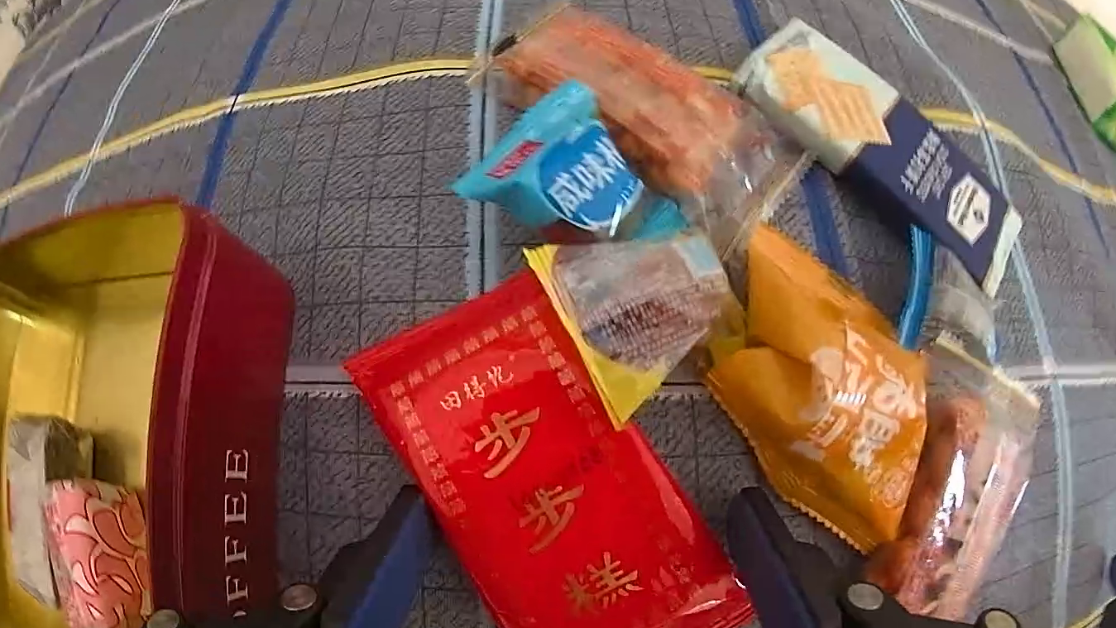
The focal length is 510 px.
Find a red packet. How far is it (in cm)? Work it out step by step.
Location: (548, 505)
Edges: (453, 550), (644, 438)
Apparent size = sqrt((644 - 453)**2 + (550 - 438)**2) = 221 px
Actual size ~ 5.1 cm
Depth = focal length * actual size / apparent size = 510 * 5.1 / 221 = 11.8 cm
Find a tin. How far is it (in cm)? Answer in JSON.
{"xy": [209, 381], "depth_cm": 9.1}
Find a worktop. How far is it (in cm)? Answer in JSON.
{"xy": [391, 199], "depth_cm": 14.1}
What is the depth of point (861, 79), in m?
0.144
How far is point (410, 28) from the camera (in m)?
0.159
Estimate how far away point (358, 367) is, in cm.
11.4
